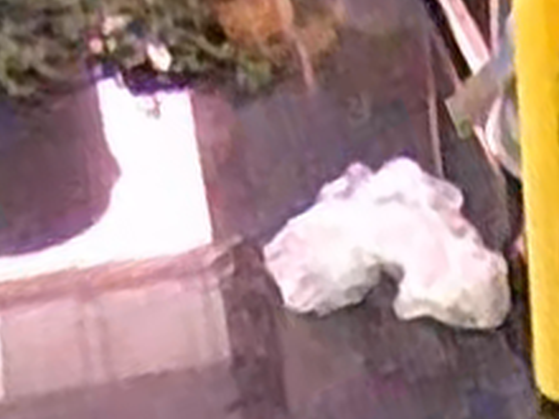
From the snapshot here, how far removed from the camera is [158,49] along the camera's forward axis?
0.989m

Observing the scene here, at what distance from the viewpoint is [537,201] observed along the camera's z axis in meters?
0.624

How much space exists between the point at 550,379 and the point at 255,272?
146 mm

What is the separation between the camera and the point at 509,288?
0.689 metres

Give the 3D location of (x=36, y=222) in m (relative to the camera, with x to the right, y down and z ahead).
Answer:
(-0.172, 0.008, 1.246)

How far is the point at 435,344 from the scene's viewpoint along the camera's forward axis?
713 mm

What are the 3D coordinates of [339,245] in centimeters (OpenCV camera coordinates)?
(2.5, 1.5, 71.3)

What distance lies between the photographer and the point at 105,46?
984mm

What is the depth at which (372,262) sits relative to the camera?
2.375 feet

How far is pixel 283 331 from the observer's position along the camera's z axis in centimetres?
74.4

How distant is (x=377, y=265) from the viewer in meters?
0.726

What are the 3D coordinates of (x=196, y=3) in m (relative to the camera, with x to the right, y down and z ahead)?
(-0.047, -0.117, 0.973)

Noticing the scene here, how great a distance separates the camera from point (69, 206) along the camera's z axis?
1246 mm
